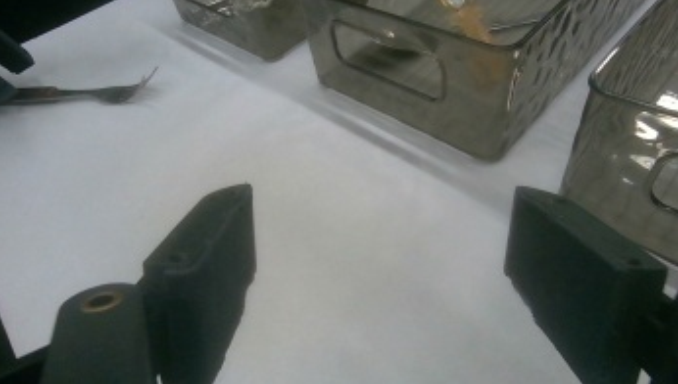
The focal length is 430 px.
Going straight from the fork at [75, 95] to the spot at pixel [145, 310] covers 0.37 meters.
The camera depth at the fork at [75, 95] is 0.37 meters.
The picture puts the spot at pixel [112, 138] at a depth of 0.32 meters.
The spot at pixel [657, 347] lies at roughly 0.06 meters from the camera.
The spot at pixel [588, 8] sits 0.23 meters from the camera.
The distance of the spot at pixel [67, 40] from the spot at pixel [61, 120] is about 0.15 meters.
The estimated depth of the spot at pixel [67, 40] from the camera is 0.44 meters.
